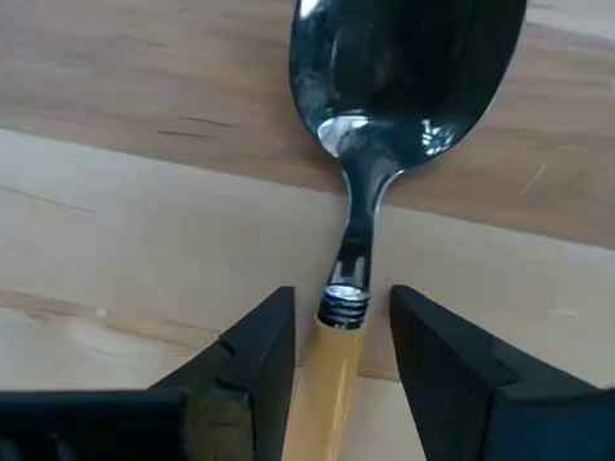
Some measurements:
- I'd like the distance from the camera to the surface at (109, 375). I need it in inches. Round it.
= 5
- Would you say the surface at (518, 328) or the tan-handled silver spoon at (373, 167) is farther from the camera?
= surface at (518, 328)
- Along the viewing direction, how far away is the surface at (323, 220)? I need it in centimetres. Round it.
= 10
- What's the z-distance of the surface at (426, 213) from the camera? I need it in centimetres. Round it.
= 10
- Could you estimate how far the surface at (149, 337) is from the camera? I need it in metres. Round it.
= 0.12
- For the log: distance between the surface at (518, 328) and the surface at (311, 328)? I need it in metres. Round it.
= 0.06
